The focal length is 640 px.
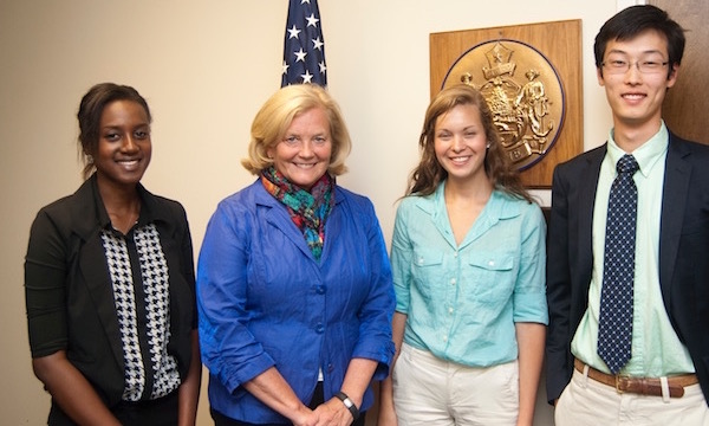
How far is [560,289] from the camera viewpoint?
6.54ft

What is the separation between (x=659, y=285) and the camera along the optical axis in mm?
1726

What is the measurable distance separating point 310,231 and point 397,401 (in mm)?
674

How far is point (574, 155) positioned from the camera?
2.31m

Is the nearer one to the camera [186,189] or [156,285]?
[156,285]

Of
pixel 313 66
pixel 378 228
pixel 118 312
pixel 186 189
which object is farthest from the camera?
pixel 186 189

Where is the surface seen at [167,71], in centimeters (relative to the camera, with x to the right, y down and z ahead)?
(-91, -68, 307)

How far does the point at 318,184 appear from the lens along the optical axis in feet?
6.16

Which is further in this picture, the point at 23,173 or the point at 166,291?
the point at 23,173

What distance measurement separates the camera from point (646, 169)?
179 centimetres

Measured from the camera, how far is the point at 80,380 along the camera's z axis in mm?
1604

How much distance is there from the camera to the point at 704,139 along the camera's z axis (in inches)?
84.7

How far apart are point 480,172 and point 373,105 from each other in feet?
2.41

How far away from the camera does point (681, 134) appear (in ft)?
7.14

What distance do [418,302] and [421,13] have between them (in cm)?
120

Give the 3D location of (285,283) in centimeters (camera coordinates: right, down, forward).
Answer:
(-19, 19, 172)

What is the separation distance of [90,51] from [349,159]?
154 cm

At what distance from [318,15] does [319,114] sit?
0.89m

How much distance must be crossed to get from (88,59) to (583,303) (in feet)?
8.78

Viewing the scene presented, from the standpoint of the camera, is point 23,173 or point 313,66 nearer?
point 313,66

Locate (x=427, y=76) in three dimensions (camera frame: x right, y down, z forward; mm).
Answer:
(293, -550, 2559)

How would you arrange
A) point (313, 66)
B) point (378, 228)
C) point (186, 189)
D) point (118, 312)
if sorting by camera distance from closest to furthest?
point (118, 312)
point (378, 228)
point (313, 66)
point (186, 189)

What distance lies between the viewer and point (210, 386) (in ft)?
6.02
